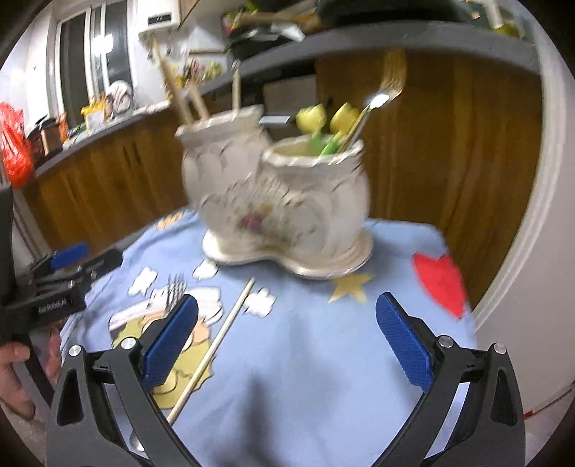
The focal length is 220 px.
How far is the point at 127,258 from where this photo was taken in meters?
0.263

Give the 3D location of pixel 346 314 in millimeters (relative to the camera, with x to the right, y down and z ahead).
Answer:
(52, 66, 173)

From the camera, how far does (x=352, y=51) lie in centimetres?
27.3

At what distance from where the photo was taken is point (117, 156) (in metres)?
0.932

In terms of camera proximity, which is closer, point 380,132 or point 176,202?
point 380,132

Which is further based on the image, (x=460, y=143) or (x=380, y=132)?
(x=380, y=132)

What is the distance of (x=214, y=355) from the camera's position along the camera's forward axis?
6.11 inches

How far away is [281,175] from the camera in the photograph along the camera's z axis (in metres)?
0.152

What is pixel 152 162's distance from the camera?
1.097 m

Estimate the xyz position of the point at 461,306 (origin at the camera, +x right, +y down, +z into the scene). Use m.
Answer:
(0.167, 0.068, 0.152)

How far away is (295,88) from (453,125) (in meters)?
0.358

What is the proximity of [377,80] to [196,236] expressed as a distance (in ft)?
1.263

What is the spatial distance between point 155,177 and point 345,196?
1.335 meters

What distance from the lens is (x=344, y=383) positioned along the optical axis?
125 millimetres

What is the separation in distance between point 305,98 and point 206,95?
63.4cm

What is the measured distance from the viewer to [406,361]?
7.0 cm

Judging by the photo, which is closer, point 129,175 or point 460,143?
point 460,143

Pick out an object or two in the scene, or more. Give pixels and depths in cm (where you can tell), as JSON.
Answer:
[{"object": "white wall", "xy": [531, 251]}, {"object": "loose chopstick", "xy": [215, 345], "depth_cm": 16.1}]
